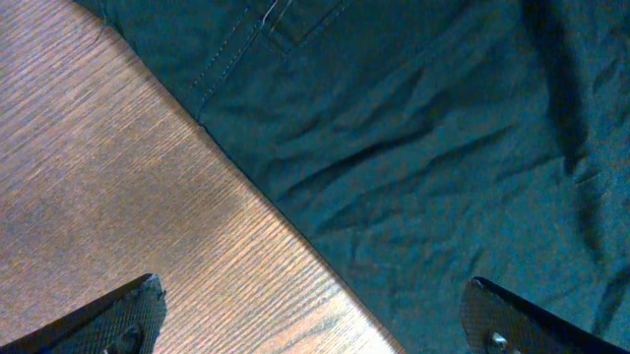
Prompt: In the image from the wrist camera, what shift lines the gripper up on the large dark navy garment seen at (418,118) (centimeters)? Reply in plain English.
Response: 6.8 cm right and 1.9 cm up to line up with the large dark navy garment.

Prompt: What's the along-axis gap between the gripper tips and the large dark navy garment (centimeters)? Tell me briefly.
Response: 13.1 cm along the approach axis.

